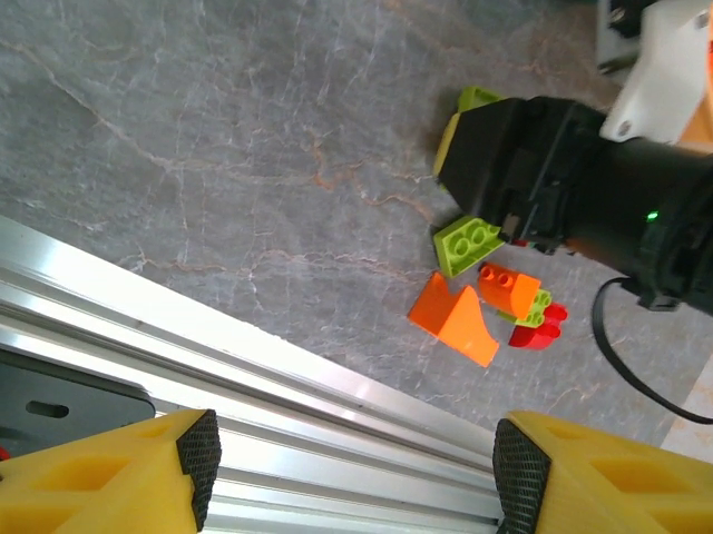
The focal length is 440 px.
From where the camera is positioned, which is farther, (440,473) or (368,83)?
(440,473)

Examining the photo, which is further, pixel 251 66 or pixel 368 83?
pixel 368 83

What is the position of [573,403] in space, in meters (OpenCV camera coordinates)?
(0.241, 0.147, 0.472)

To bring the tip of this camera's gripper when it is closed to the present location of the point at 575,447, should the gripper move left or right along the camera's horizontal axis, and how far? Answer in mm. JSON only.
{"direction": "right", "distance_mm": 36}

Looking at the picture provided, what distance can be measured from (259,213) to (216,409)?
11.1 cm

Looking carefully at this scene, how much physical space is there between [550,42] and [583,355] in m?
0.309

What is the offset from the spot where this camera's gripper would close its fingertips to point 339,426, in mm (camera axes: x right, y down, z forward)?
(-9, 73, 202)

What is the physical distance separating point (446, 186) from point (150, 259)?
0.152 m

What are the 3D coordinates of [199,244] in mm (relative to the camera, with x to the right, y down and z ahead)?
(-72, -11, 210)

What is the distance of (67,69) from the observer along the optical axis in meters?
0.164

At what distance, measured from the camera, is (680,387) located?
0.651 metres

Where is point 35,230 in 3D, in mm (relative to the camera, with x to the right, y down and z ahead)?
(-126, -15, 173)

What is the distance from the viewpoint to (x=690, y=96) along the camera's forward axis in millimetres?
186

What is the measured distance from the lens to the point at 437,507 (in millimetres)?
390

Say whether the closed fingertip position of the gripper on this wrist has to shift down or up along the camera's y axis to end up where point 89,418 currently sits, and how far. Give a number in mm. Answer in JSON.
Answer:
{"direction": "down", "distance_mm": 34}

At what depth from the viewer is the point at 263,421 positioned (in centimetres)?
25.9

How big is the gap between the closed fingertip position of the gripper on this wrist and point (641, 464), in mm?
51

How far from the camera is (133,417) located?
20.9 cm

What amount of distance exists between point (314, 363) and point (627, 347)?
42.4 cm

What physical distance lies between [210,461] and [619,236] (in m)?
0.169

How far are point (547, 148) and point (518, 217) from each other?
32mm

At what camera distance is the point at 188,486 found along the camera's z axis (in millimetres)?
78

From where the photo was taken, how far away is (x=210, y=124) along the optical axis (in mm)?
197

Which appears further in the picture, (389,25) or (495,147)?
(389,25)

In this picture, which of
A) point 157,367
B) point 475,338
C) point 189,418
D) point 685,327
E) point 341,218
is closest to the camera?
point 189,418

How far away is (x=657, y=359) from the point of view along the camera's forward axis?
57.0 cm

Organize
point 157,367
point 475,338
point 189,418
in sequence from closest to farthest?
1. point 189,418
2. point 157,367
3. point 475,338
